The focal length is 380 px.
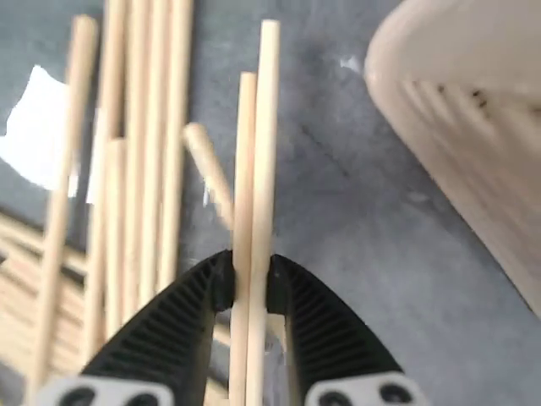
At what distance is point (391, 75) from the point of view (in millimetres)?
121

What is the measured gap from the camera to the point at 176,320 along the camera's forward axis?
0.315 ft

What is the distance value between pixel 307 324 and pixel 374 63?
0.082 meters

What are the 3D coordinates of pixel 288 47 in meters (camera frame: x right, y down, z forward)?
(0.003, -0.050, 0.124)

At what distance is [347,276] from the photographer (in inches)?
6.08

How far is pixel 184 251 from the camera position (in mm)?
150

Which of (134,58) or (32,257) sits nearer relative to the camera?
(134,58)

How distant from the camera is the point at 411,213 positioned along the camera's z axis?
0.475ft

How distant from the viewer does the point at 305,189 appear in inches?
5.55

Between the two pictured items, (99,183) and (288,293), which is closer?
(288,293)

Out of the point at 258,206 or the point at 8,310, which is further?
the point at 8,310

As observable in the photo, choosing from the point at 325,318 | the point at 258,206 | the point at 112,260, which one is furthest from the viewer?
the point at 112,260

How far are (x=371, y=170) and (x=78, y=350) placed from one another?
140mm

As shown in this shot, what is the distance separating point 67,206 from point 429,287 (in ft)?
0.474

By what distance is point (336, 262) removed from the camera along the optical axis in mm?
152

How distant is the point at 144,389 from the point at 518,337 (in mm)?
162

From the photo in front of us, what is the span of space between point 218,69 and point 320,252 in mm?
77

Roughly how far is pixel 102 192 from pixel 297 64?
3.17 inches

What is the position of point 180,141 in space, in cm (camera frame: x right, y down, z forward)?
(-3.4, -2.1, 13.0)

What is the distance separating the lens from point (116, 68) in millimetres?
123

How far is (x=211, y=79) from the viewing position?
127 millimetres

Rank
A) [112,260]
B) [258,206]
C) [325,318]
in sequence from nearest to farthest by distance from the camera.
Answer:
[325,318] → [258,206] → [112,260]

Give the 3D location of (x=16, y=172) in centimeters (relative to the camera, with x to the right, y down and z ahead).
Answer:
(-9.5, -1.1, 13.7)
